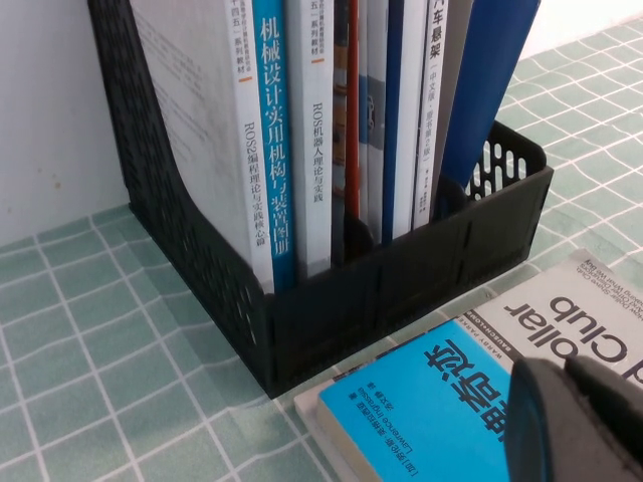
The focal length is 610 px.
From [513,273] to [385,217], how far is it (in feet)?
0.584

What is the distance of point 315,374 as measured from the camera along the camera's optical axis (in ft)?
1.421

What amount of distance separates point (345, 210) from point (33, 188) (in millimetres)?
298

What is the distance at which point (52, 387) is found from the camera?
433 mm

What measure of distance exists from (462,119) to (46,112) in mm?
331

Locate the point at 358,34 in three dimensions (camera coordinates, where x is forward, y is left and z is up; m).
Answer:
(0.315, -0.017, 0.110)

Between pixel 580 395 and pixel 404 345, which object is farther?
pixel 404 345

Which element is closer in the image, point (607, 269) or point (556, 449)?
point (556, 449)

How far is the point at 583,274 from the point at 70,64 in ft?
1.452

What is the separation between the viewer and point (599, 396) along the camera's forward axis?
9.7 centimetres

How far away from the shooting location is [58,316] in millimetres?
484

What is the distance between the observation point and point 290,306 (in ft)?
1.228

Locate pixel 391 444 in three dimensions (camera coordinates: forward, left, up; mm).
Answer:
(363, -40, -116)

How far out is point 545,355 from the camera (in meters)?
0.430

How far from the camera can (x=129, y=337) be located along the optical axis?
1.531 feet

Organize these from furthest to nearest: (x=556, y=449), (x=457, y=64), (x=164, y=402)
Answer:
(x=164, y=402), (x=457, y=64), (x=556, y=449)

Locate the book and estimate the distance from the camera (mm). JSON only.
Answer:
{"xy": [422, 412], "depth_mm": 380}

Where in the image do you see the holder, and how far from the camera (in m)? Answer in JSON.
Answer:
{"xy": [402, 291], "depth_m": 0.438}

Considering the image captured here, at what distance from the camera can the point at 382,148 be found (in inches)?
14.00
